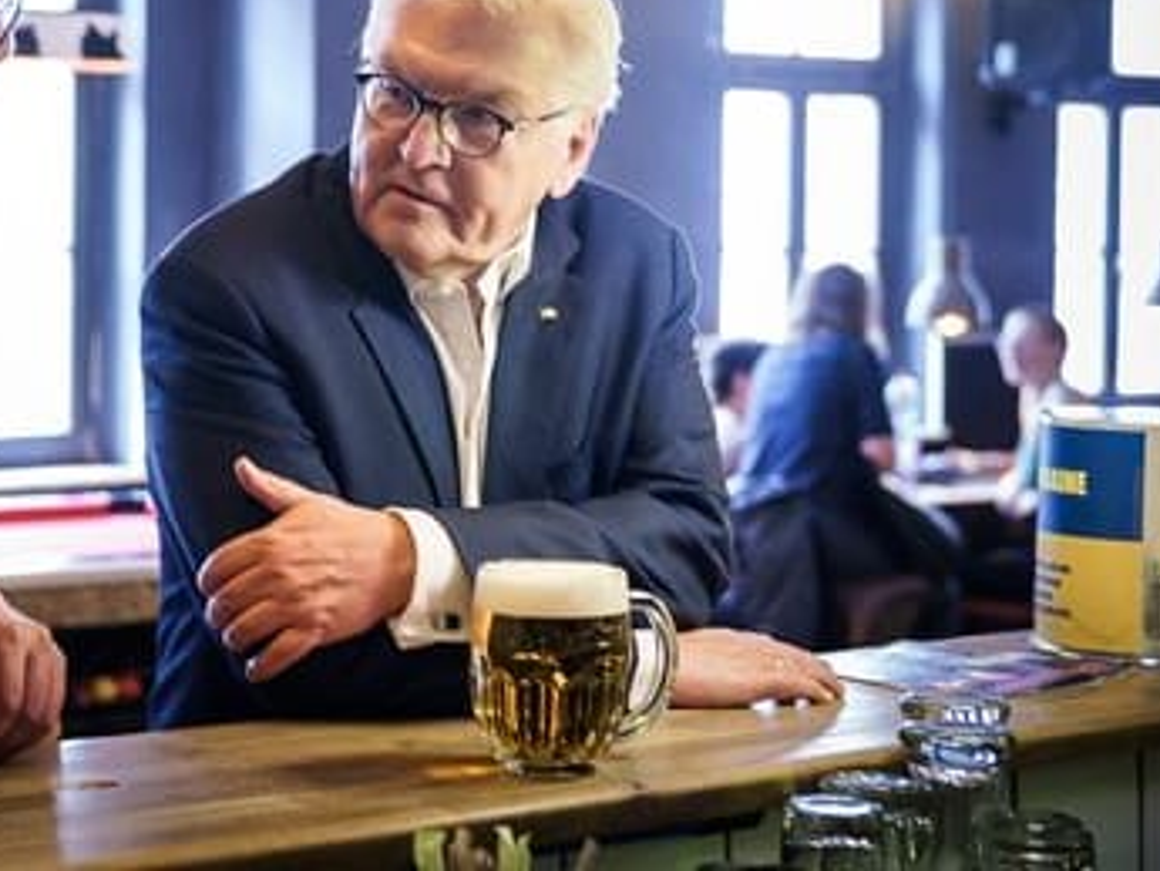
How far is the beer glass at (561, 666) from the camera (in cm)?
172.6
